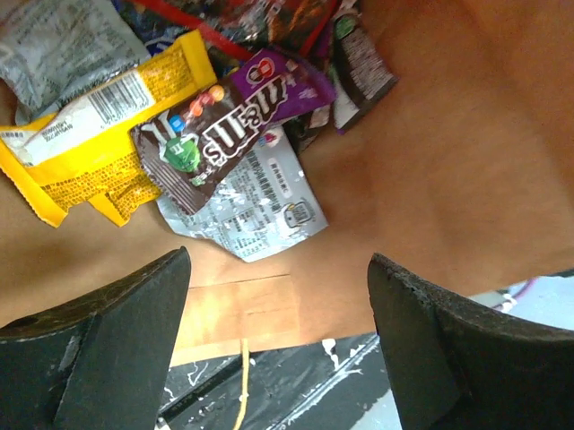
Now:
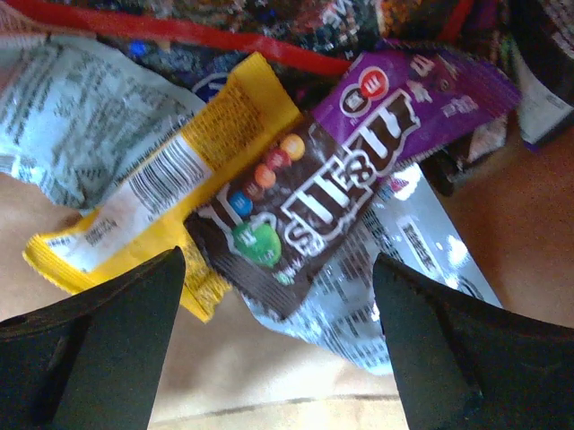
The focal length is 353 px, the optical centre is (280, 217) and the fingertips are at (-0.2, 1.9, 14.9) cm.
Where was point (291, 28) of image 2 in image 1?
[220, 22]
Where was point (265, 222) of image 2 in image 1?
[191, 139]
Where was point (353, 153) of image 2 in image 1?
[251, 105]
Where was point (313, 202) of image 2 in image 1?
[223, 132]
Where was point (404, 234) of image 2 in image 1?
[271, 168]
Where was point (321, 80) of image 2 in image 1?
[229, 61]
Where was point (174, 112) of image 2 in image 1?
[125, 56]
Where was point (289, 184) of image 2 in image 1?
[210, 117]
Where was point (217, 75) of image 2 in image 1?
[164, 39]
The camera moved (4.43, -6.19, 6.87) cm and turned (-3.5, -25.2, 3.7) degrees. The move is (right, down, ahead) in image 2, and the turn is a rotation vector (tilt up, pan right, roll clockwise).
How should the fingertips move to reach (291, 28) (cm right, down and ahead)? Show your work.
Same point in image 1: (220, 22)
Lens distortion: small
Corrected for the turn = (220, 22) rotated by (3.5, 25.2, -3.7) degrees = (365, -11)
Parallax in x = 365 - 291 = 74 px
Pixels from centre = 365 - 280 = 85 px
Depth = (focal length * move right - pixels from centre * move ahead) / parallax = (353 * 4.43 - 85 * 6.87) / 74 = (1563.79 - 583.95) / 74 = 979.84 / 74 = 13.2 cm
Right of the camera = (x - centre x) * depth / focal length = (291 - 280) * 13.2 / 353 = 0.4 cm
Down from the camera = (y - centre y) * depth / focal length = (28 - 217) * 13.2 / 353 = -7.1 cm
From the fingertips = (right, down, depth) - fingertips = (0.4, -7.1, 13.2) - (-0.2, 1.9, 14.9) = (0.6, -9.0, -1.7) cm
If I closed now, would that point be between the fingertips? no
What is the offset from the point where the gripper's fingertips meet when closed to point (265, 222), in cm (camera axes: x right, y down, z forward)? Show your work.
Same point in image 1: (191, 139)
Lens distortion: small
Corrected for the turn = (191, 139) rotated by (3.5, 25.2, -3.7) degrees = (343, 118)
Parallax in y = 118 - 222 = -104 px
Pixels from centre = 118 - 217 = -99 px
Depth = (focal length * move down - pixels from centre * move ahead) / parallax = (353 * (-6.19) - (-99) * 6.87) / (-104) = (-2185.07 - (-680.13)) / (-104) = -1504.94 / (-104) = 14.5 cm
Right of the camera = (x - centre x) * depth / focal length = (265 - 280) * 14.5 / 353 = -0.6 cm
Down from the camera = (y - centre y) * depth / focal length = (222 - 217) * 14.5 / 353 = 0.2 cm
From the fingertips = (right, down, depth) - fingertips = (-0.6, 0.2, 14.5) - (-0.2, 1.9, 14.9) = (-0.4, -1.7, -0.4) cm
If I closed now, would that point be between the fingertips? maybe
